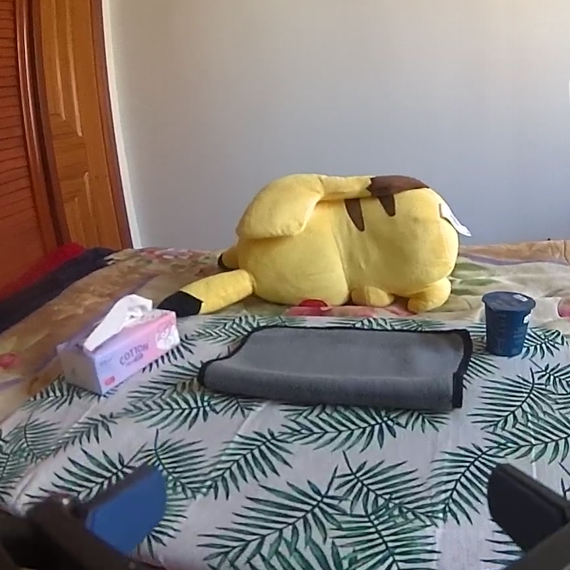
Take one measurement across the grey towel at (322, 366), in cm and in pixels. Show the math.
True size ≈ 28.1 cm
Edges: (205, 364), (464, 370)
Apparent size = √((464 - 205)² + (370 - 364)²) = 259 px
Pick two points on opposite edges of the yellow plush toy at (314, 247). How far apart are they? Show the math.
True size ≈ 20.4 cm
Edges: (313, 174), (315, 298)
Apparent size = √((315 - 313)² + (298 - 174)²) = 124 px
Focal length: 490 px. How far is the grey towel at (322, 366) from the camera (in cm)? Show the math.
Depth = focal length × true size / apparent size = 490 × 28.1 / 259 = 53.2 cm
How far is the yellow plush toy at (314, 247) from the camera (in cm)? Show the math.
Depth = focal length × true size / apparent size = 490 × 20.4 / 124 = 80.6 cm
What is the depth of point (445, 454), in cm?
40.5
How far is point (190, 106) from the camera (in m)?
1.660
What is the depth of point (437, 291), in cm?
75.3
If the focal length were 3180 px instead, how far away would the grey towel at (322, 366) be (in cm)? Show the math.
Depth = focal length × true size / apparent size = 3180 × 28.1 / 259 = 345.0 cm
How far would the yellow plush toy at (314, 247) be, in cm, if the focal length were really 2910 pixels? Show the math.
Depth = focal length × true size / apparent size = 2910 × 20.4 / 124 = 478.7 cm
